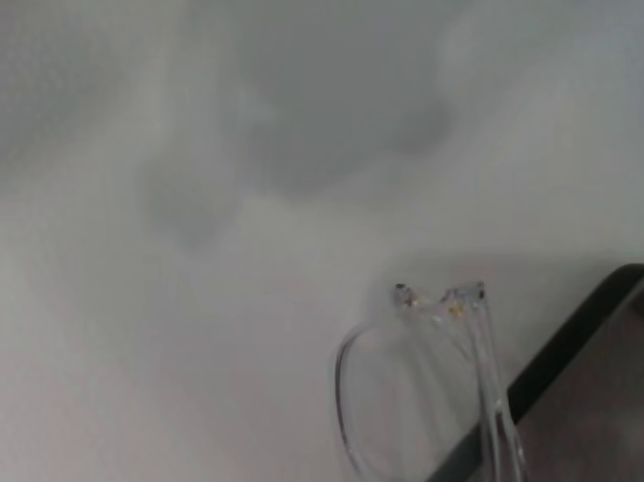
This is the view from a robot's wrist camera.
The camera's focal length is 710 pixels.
**Please give distance of pixel (551, 463) from the point at (595, 382). Answer in centimetres. Just the number.**
3.0

**Need depth of pixel (410, 117) from the camera. Answer in centimetres. Just the number.**
22.7

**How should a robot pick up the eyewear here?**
Gently by the frame, without touching the lenses.

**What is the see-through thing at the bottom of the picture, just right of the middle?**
It is a pair of glasses with a clear frame, only partly in view.

**What's the range from the camera to the point at (595, 382) (centimetres)? Just the number.**
23.6

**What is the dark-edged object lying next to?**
The dark-edged object is next to a pair of clear-framed glasses.

